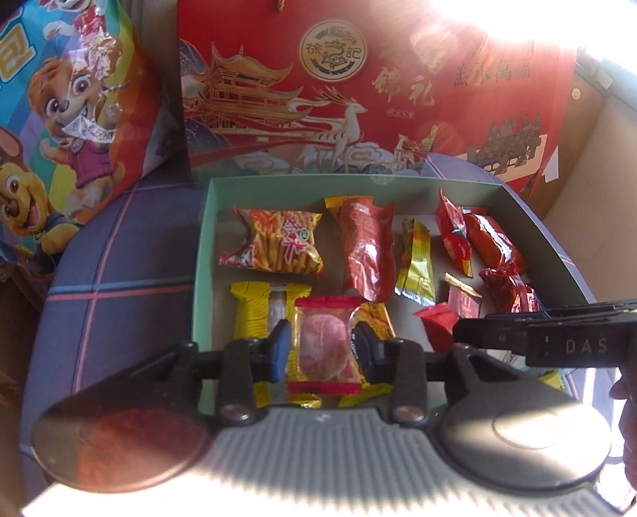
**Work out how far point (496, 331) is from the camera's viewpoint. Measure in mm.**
141

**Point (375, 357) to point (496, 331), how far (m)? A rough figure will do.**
0.09

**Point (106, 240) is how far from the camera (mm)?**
279

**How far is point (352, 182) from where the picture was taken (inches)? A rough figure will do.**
12

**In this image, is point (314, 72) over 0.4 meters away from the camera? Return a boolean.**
False

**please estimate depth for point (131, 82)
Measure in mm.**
260

